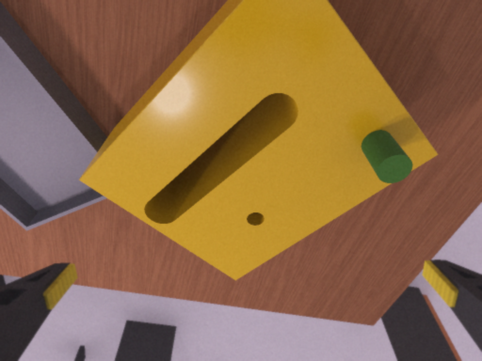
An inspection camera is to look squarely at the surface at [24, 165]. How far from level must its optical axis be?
90°.
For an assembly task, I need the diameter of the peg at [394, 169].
1.8cm.
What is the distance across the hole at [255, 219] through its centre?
1.2cm.
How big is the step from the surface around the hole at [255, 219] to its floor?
1.2cm.
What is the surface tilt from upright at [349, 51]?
90°.
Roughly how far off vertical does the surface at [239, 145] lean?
0°.
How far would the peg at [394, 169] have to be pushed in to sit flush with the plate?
2.8cm.
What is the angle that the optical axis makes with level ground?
54°.
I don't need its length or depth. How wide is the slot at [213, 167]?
2.3cm.
